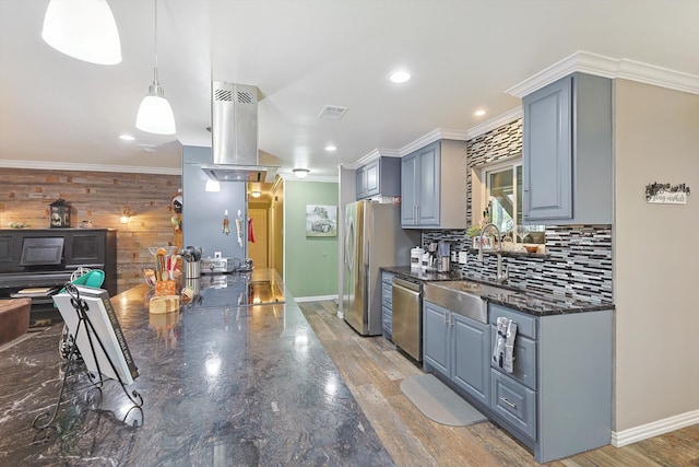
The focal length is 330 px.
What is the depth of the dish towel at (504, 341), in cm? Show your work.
Edge pixels: (507, 317), (501, 369)
Real size: about 32.8 cm
Size in pixels = sqrt((507 - 501)^2 + (369 - 317)^2) = 52 px
Distance from the camera = focal length * real size / size in pixels = 330 * 32.8 / 52 = 208.2 cm
